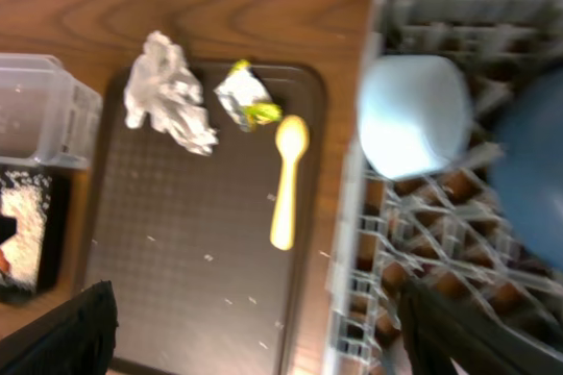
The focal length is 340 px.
**Question:** Work out how far left or right the yellow spoon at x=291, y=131 is from the claw.
**Answer:** Should be 4.7 cm to the right.

**Question:** How much lateral travel brings the tool tip in line with the brown tray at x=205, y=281?
**Answer:** Something like 5.6 cm to the left.

**Question:** How far does the arm still need to advance before the fingertips are even with the brown tray?
**Answer:** Roughly 26.0 cm ahead of the tips.

